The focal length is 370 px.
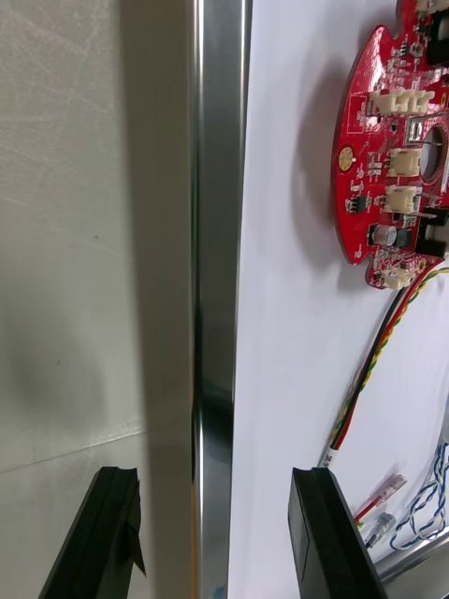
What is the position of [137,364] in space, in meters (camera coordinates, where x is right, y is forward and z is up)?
(-0.024, 0.114, -0.020)

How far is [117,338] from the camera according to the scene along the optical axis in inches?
4.25

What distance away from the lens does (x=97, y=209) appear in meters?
0.094

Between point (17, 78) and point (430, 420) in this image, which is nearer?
point (17, 78)

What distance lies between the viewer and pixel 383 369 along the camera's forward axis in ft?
0.575

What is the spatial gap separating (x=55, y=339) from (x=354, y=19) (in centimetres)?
12.9

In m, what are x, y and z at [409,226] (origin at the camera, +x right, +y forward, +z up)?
(0.070, 0.132, 0.026)

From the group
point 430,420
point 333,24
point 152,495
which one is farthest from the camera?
point 430,420

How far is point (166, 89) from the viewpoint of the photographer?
9.3cm

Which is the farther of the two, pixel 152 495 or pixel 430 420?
pixel 430 420

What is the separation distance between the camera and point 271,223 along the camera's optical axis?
4.74 inches

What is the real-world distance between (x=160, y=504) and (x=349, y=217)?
12.2cm

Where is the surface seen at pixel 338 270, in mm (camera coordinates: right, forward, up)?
(46, 141, 11)

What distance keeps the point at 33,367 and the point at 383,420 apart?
0.552ft

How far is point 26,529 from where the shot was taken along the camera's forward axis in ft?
0.374

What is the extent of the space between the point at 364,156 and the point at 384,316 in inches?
3.00

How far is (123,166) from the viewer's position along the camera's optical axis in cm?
9.4

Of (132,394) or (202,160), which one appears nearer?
(202,160)

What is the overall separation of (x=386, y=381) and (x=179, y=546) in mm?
120

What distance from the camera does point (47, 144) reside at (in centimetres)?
8.5

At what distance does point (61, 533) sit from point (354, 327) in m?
0.132

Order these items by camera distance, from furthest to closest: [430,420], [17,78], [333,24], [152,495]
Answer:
[430,420], [152,495], [333,24], [17,78]

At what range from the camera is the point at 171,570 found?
15.2 centimetres
